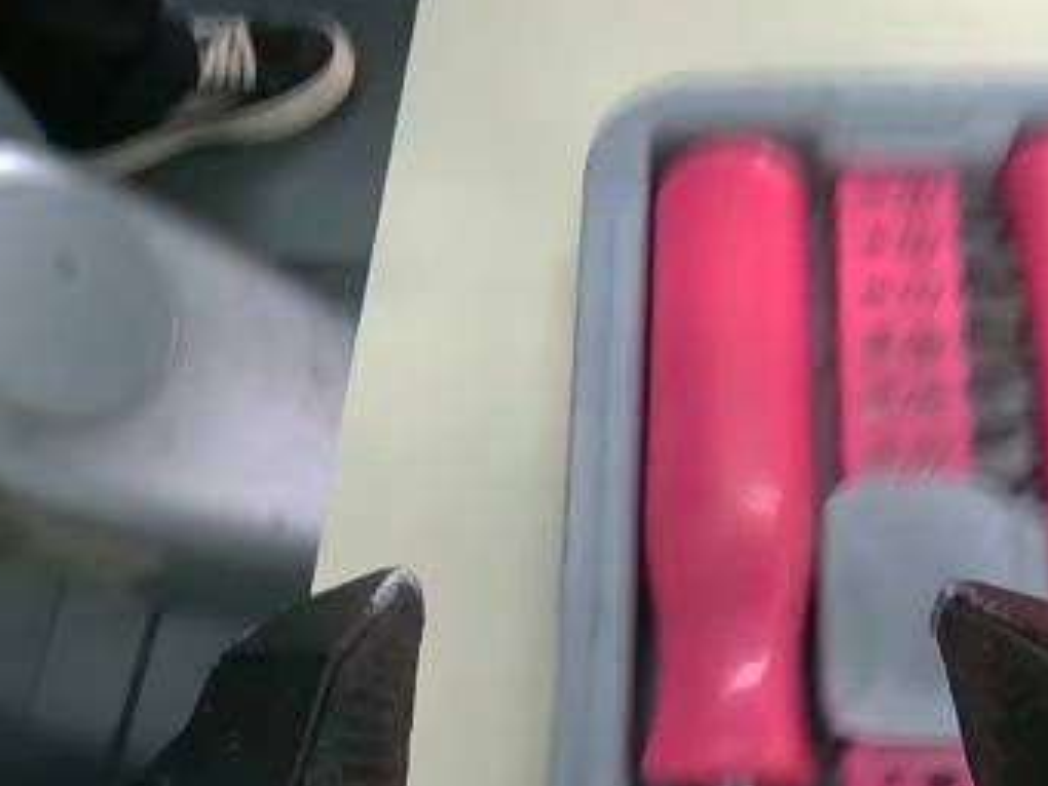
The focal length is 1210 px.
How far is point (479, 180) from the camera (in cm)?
19.4
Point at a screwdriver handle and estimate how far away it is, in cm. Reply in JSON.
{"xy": [719, 516], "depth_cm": 14.9}
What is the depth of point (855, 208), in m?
0.167
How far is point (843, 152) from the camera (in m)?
0.169
